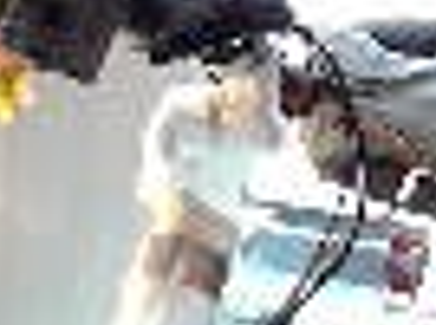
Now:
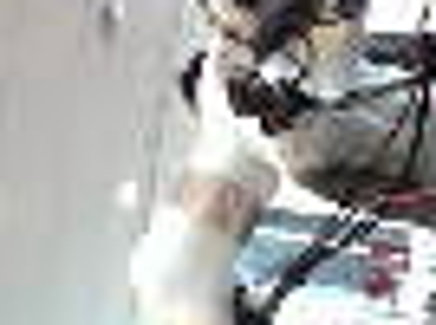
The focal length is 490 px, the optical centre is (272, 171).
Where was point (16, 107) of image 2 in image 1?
[36, 104]
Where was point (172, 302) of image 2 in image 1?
moved
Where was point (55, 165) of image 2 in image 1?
[75, 162]
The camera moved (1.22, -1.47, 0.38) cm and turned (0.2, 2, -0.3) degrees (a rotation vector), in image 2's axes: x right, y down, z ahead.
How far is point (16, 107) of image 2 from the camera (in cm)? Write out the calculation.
In image 1: (36, 104)
Lens distortion: too large to triangulate
Estimated depth ≈ 225.2 cm
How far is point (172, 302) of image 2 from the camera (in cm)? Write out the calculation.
In image 1: it moved, so can't triangulate
Estimated depth ≈ 41.0 cm
